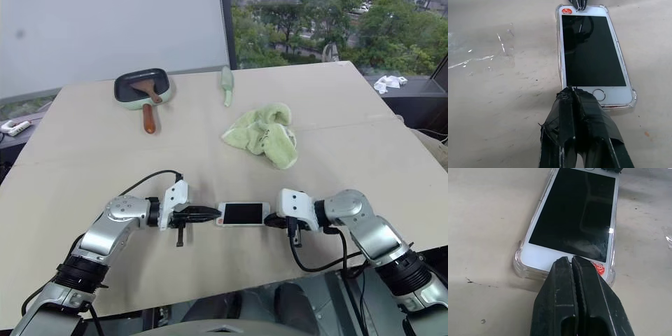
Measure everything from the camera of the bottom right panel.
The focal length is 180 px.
1. Tell me the distance from the viewpoint to the spot at (491, 226). Give it in cm. A rough figure will do. Answer in JSON.
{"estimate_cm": 13}
2. Tell me the distance from the viewpoint to the spot at (523, 256). Give it in cm. A rough figure will do. Answer in JSON.
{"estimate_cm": 11}
3. Tell me the distance from the viewpoint to the spot at (656, 300). Give it in cm. A rough figure will do. Answer in JSON.
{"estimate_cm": 11}
4. Tell me the distance from the viewpoint to the spot at (585, 274). Give it in cm. A rough figure will do. Answer in JSON.
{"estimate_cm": 8}
5. Tell me the distance from the viewpoint to the spot at (575, 170). Give it in cm. A rough figure will do. Answer in JSON.
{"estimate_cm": 17}
6. Tell me the distance from the viewpoint to the spot at (448, 315). Give it in cm. A rough figure will do. Answer in JSON.
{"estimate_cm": 9}
7. From the camera, how far is the spot at (488, 290)? Give it in cm. A rough figure will do. Answer in JSON.
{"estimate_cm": 10}
